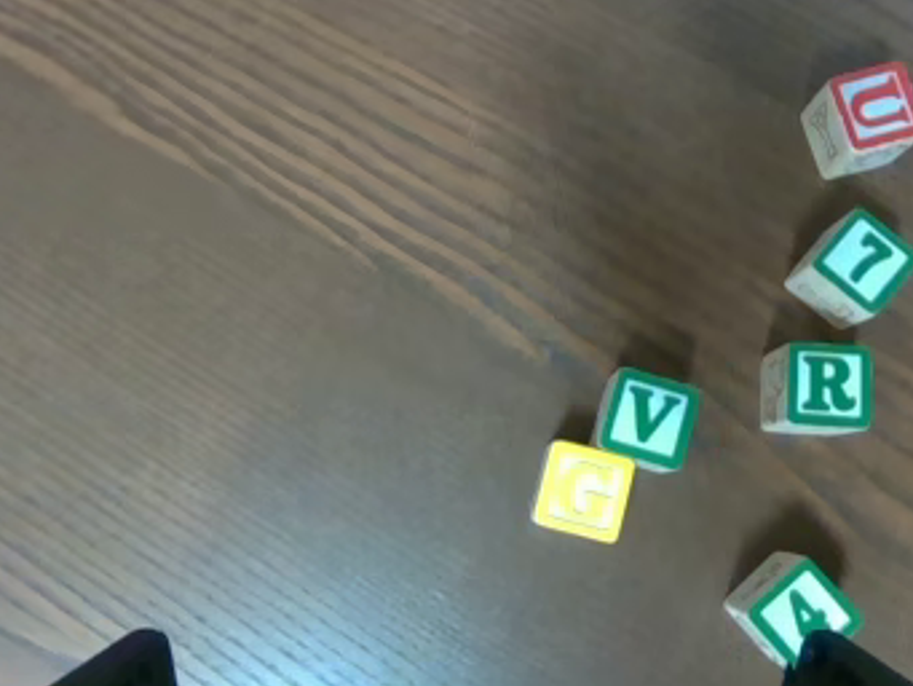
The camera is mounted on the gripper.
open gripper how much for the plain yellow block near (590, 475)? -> 0.030 meters
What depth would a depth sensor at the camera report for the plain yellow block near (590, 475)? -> 0.304 meters
